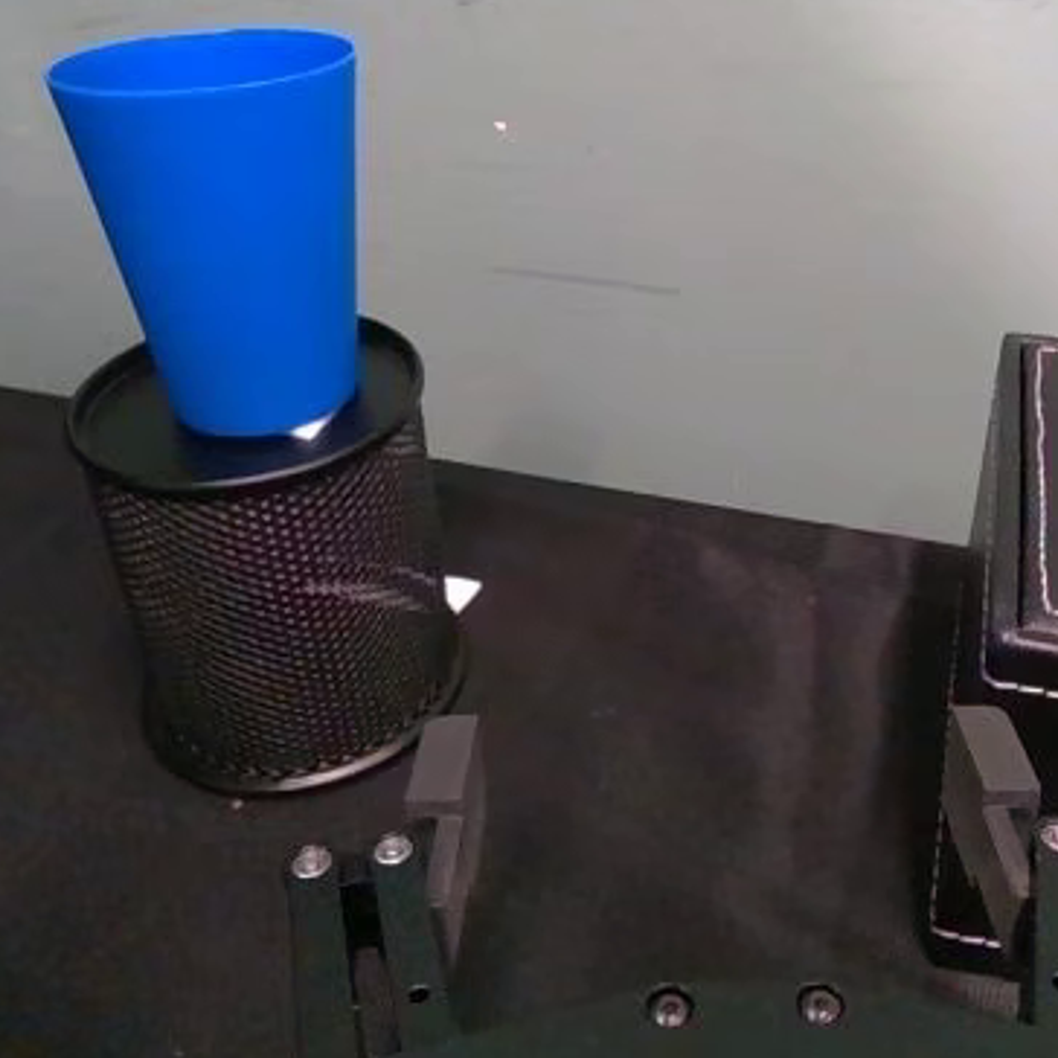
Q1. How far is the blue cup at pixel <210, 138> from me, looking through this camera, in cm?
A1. 21.9 centimeters, roughly.

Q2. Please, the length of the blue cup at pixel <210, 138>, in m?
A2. I'd guess 0.092 meters.

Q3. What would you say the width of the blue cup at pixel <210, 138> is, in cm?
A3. My estimate is 5.0 centimeters.

